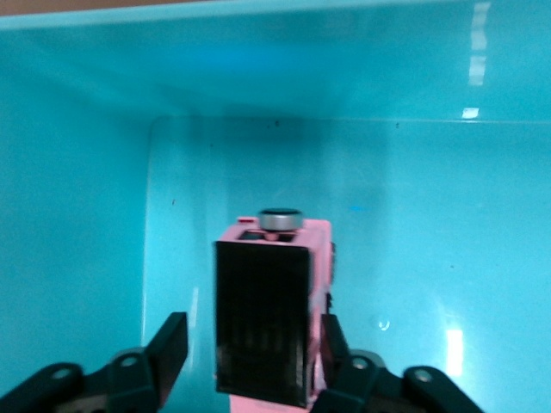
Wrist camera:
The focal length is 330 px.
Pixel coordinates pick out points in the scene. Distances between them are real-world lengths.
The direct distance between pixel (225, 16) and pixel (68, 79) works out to 88mm.
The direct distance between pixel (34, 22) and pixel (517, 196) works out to 216mm.
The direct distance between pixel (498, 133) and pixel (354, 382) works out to 140mm.
